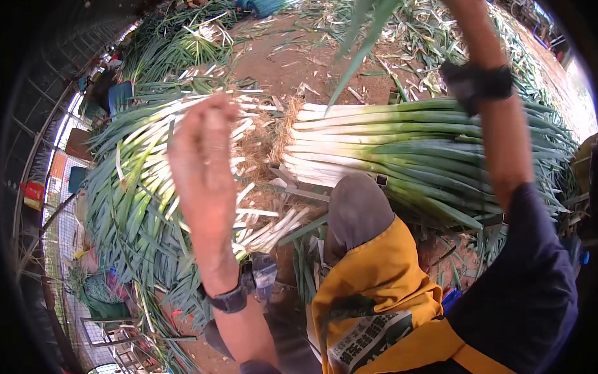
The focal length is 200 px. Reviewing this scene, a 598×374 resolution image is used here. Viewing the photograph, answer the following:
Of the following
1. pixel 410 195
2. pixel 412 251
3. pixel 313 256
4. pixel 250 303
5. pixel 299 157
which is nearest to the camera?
pixel 250 303

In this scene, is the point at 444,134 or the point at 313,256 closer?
the point at 444,134

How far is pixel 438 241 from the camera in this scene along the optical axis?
68.3cm

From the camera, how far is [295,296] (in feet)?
2.670

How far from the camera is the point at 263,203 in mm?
877

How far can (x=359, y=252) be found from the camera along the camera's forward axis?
0.376 meters

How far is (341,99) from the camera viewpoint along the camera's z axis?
0.988m

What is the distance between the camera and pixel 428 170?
37.5 centimetres

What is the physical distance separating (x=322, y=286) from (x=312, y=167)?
34.5 centimetres

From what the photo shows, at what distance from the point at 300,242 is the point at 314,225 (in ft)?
0.315

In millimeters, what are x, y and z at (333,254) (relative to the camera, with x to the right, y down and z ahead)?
(132, 257, 718)

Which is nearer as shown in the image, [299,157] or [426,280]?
[426,280]

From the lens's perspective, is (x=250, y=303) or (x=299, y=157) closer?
(x=250, y=303)

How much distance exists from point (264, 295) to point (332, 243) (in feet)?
1.722

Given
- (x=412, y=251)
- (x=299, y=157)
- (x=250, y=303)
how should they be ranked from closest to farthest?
1. (x=250, y=303)
2. (x=412, y=251)
3. (x=299, y=157)

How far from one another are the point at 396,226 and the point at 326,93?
90.1 cm

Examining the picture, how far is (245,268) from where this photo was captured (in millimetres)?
219

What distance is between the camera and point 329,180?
60.3 centimetres

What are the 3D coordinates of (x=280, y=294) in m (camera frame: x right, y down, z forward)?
(-0.087, 0.493, 0.813)

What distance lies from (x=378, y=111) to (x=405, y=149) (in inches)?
5.87

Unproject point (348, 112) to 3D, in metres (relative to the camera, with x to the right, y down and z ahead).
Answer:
(0.146, -0.223, 0.548)

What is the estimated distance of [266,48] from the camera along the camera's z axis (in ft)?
4.168

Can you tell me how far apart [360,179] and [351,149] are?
0.488 ft
